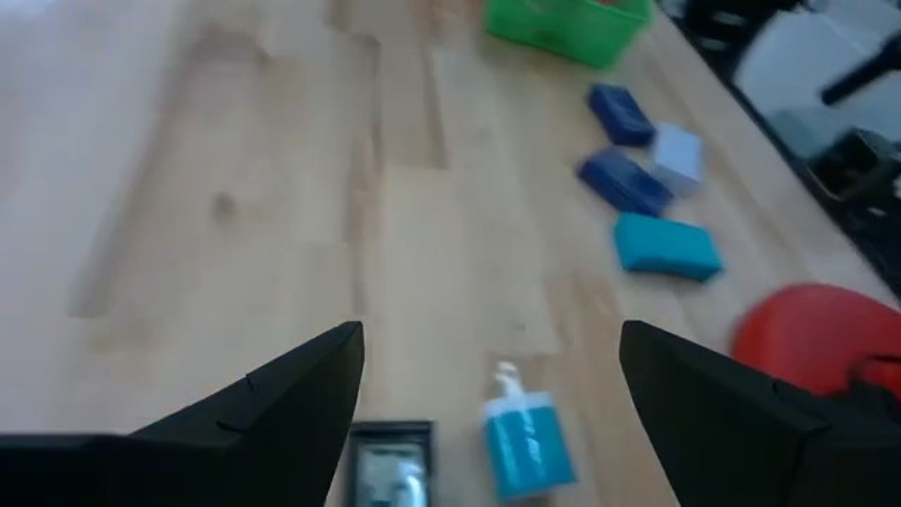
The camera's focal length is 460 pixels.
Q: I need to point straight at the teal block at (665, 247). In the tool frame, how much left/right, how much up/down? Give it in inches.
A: Right by 4.4 inches, then down by 1.1 inches.
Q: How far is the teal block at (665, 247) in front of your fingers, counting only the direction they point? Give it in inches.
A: ~6.0 inches.
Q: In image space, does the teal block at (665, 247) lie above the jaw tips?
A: Yes.
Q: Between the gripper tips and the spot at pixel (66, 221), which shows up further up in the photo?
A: The spot at pixel (66, 221).
